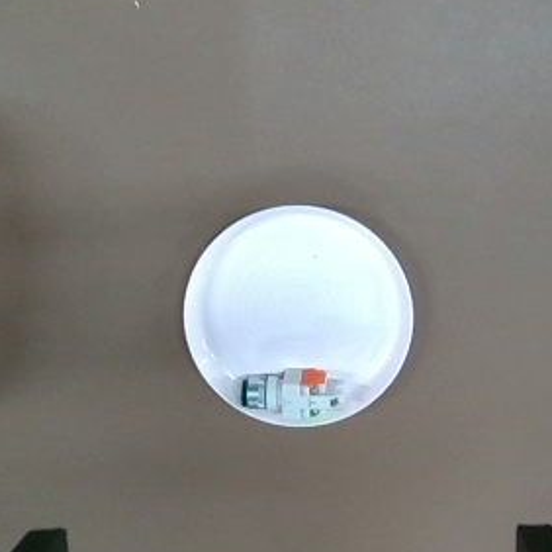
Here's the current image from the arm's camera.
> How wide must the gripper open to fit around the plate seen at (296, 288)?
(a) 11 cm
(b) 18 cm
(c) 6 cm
(b)
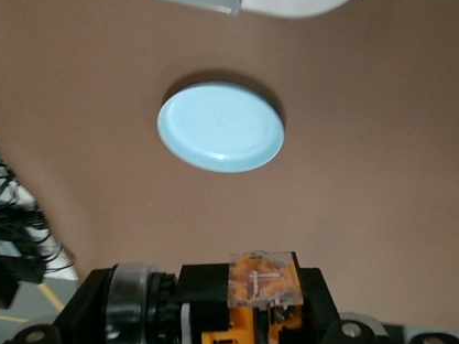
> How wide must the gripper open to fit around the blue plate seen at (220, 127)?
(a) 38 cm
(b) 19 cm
(b)
